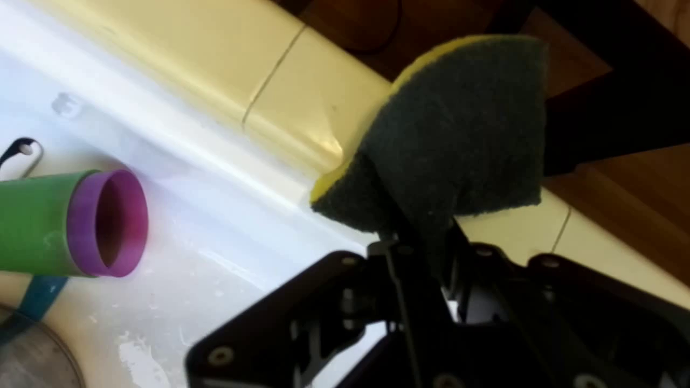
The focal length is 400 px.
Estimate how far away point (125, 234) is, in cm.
31.2
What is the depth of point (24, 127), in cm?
30.6
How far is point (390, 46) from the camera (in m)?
1.118
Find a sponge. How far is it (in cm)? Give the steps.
Location: (457, 124)
Edge pixels: (407, 218), (542, 44)
Apparent size = sqrt((542 - 407)^2 + (218 - 44)^2) = 220 px
Actual size: about 6.8 cm
Distance from the camera = focal length * actual size / apparent size = 400 * 6.8 / 220 = 12.4 cm
